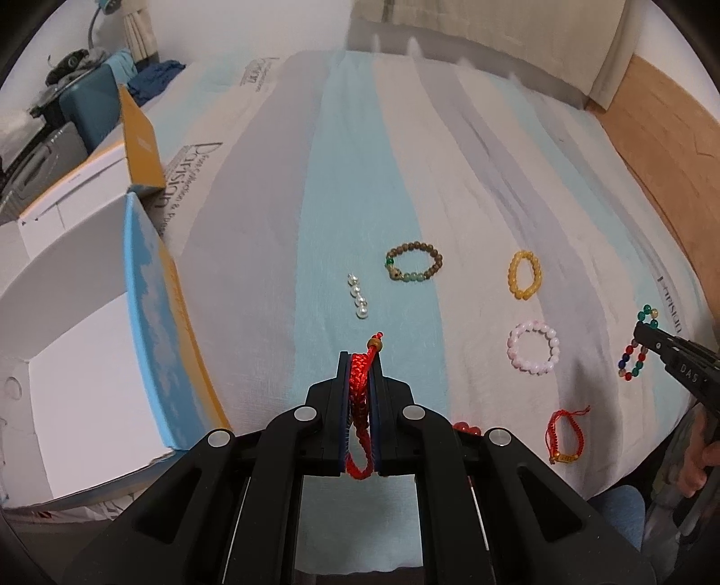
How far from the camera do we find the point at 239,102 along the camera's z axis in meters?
0.533

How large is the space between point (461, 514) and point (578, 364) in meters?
0.344

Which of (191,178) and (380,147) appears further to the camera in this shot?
(380,147)

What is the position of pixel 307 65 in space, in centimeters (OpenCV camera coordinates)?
(-16.4, -74.7, 65.3)

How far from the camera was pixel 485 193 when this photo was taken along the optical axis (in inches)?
15.66

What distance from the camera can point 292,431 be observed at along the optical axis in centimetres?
6.7

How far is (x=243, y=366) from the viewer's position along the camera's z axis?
9.21 inches

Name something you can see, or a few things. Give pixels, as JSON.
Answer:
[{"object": "open box", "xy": [68, 360]}, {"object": "red cord bracelet", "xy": [359, 405]}]

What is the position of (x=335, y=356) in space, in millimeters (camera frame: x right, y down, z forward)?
(-20, 55, 249)

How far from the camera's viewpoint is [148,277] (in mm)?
169

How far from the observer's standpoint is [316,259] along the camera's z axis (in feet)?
0.976

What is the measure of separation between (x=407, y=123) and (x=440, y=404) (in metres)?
0.544

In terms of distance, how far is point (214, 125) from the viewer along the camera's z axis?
1.534 ft

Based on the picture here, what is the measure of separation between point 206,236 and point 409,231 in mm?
253

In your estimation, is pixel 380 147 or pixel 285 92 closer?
pixel 380 147

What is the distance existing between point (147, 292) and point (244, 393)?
0.122 m

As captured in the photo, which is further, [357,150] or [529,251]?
[357,150]

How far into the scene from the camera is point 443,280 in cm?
29.7
